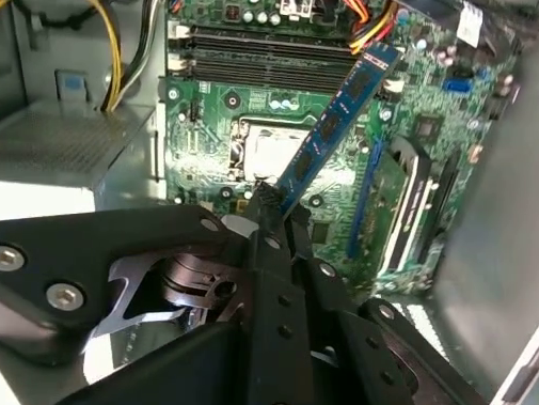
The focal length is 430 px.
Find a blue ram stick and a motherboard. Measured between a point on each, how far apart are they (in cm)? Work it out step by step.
Blue ram stick: pixel (376, 63), depth ≈ 13.9 cm
Motherboard: pixel (259, 61), depth ≈ 29.1 cm
Offset across the image ≈ 7.4 cm
Depth offset = 29.1 - 13.9 = 15.2 cm
Distance = √(offset across the image² + depth offset²) = √(7.4² + 15.2²) = 16.9 cm
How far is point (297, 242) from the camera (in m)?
0.14
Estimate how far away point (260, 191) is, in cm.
16.2
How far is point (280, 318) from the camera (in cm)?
8.6
